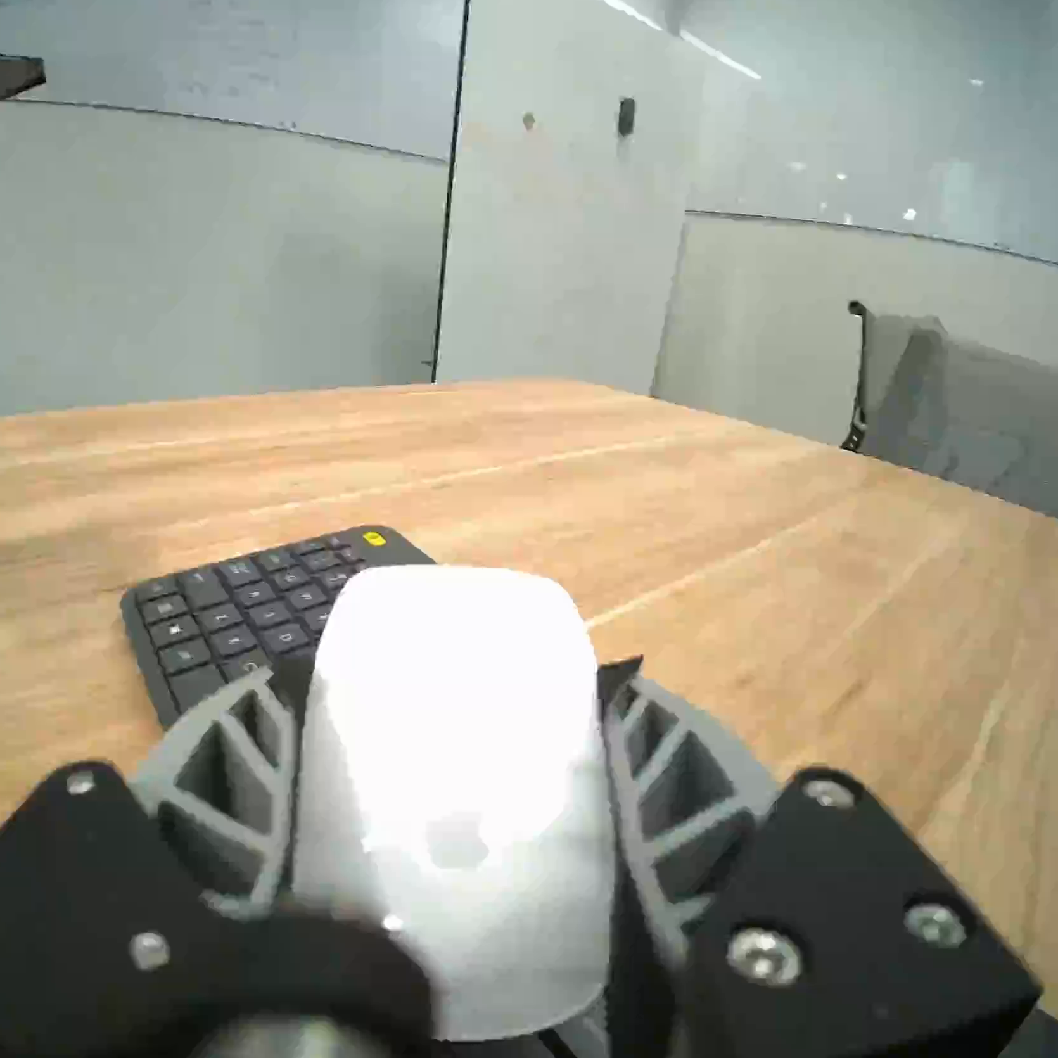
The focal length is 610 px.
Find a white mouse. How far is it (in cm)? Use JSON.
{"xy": [453, 785], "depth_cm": 9.4}
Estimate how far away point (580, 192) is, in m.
2.138
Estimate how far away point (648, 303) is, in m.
2.560
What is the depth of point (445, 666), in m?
0.107
